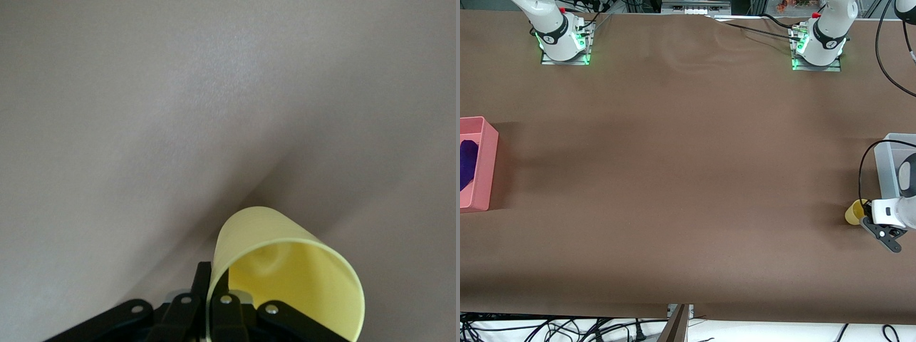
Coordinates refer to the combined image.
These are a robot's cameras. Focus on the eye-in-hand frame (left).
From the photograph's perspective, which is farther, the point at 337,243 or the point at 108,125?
the point at 337,243

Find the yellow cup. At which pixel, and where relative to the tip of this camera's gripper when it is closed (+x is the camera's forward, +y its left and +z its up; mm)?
(285,273), offset (39, -51, -12)

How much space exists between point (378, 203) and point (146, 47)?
7.90 inches

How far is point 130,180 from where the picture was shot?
20.1 centimetres

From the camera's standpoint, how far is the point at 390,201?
208 mm

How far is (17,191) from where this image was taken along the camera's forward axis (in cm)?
20.2

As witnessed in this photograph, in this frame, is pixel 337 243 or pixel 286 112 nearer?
pixel 286 112

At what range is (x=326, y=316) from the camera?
0.158 metres

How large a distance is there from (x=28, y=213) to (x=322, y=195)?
0.221 metres

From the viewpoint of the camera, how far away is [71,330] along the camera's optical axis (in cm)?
9.6

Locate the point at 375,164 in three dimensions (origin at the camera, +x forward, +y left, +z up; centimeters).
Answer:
(20.1, -10.6, 0.7)

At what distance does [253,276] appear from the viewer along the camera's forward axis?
0.211 metres

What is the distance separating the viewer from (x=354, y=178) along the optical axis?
7.99 inches

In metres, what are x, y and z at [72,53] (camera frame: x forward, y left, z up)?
(0.184, 0.106, 0.081)

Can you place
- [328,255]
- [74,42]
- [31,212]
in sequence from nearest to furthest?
1. [328,255]
2. [74,42]
3. [31,212]

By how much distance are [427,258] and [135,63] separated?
26.6 cm

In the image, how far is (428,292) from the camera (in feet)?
0.738

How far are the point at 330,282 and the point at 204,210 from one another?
9.8cm
